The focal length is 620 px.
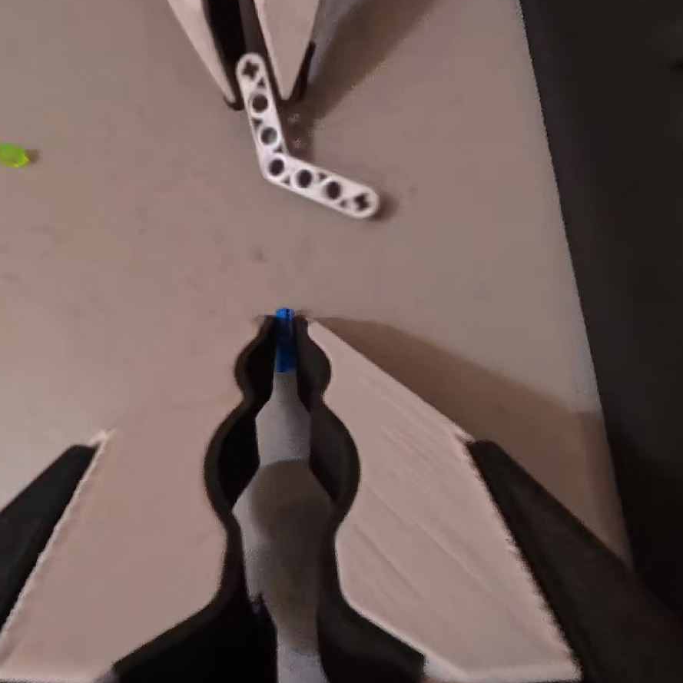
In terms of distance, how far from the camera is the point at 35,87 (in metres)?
0.181

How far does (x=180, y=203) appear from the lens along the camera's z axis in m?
0.169

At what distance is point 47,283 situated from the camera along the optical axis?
0.545 ft

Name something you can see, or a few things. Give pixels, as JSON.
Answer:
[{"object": "blue pin", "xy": [283, 341]}]

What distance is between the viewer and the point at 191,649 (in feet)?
0.211

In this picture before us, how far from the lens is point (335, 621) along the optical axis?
2.80 inches

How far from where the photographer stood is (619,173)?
0.145 metres

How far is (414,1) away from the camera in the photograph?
0.582ft

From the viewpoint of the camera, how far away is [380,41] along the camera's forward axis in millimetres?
175
